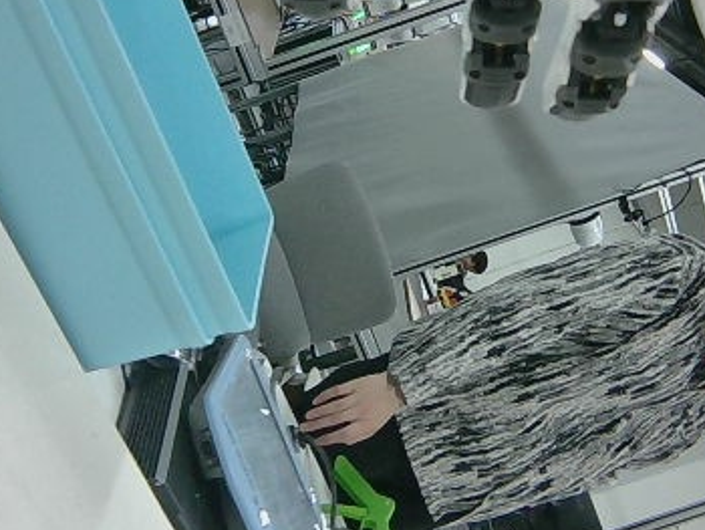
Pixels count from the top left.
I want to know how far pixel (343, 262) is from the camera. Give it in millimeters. 2286 millimeters.
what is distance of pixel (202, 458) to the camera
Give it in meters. Somewhere near 0.871 meters.
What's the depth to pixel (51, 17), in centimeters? The camera is 57.3 centimeters from pixel (51, 17).
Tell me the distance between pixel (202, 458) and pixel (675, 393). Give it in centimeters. Approximately 116.0 centimeters.
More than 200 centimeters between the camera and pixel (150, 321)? No
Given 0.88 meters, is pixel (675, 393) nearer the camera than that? No
